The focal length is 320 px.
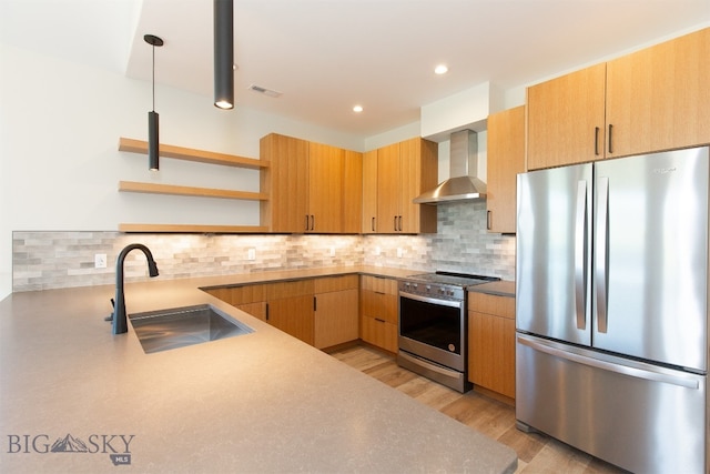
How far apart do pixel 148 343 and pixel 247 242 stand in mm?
1867

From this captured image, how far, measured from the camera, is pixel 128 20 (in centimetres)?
226

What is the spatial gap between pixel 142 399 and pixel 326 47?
2.36 m

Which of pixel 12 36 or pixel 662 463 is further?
pixel 12 36

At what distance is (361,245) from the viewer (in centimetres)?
455

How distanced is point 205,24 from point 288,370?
7.20 feet

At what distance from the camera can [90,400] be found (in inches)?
32.1

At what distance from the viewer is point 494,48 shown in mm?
2361

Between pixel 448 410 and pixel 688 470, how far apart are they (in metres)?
1.30

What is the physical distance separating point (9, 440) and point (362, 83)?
298cm

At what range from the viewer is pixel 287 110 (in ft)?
11.7

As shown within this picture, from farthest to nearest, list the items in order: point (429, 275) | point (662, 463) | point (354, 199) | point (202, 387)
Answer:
point (354, 199)
point (429, 275)
point (662, 463)
point (202, 387)

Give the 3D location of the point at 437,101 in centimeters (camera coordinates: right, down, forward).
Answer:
(84, -137, 328)

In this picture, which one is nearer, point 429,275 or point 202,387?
point 202,387

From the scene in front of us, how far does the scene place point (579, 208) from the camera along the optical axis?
193 cm

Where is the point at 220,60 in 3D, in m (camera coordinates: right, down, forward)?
(-0.42, -0.55, 1.00)

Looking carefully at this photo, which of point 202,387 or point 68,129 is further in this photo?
point 68,129

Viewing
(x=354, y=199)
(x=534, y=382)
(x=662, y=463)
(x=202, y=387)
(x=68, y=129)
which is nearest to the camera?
(x=202, y=387)

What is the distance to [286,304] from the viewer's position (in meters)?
3.18

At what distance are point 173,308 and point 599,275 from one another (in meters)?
2.43

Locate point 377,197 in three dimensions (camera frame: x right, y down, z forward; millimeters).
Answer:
(278, -489, 3951)

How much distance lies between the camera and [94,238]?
2639 millimetres

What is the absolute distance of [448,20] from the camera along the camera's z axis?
2047mm
